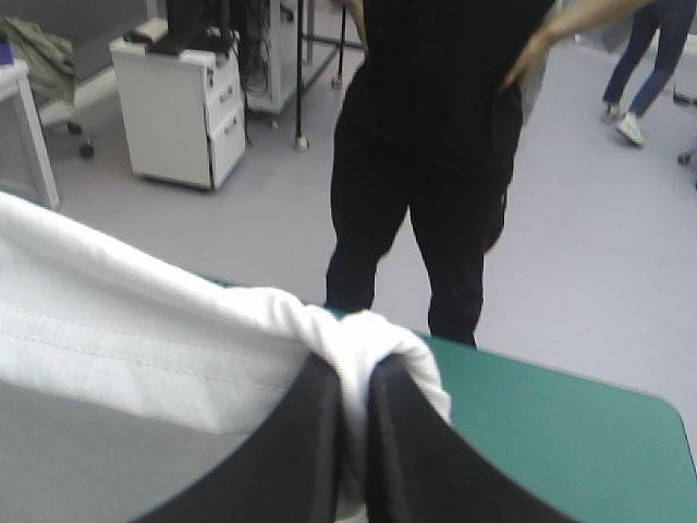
The distance from the camera to pixel [560, 170] comes out to 2.86 m.
The straight-line distance between pixel [586, 446] and pixel [346, 462] is 0.69 m.
From the look of it, pixel [117, 159] is 2.66 m from the camera.
